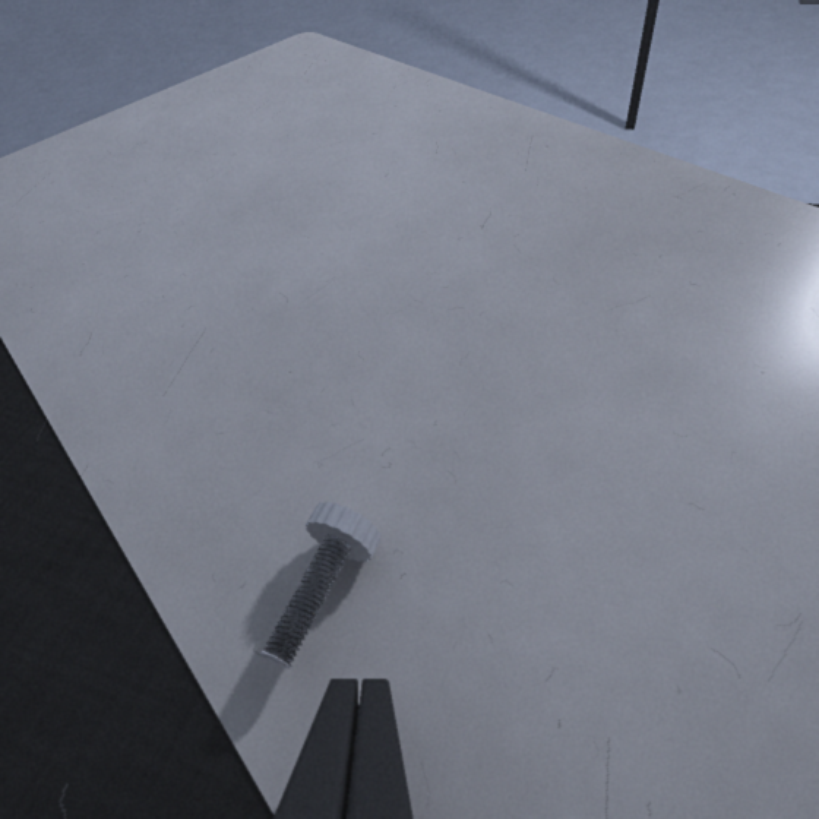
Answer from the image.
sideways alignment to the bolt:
0.008 meters to the left
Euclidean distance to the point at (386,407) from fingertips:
0.091 meters
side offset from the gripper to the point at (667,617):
0.072 meters to the right
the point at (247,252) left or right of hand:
left
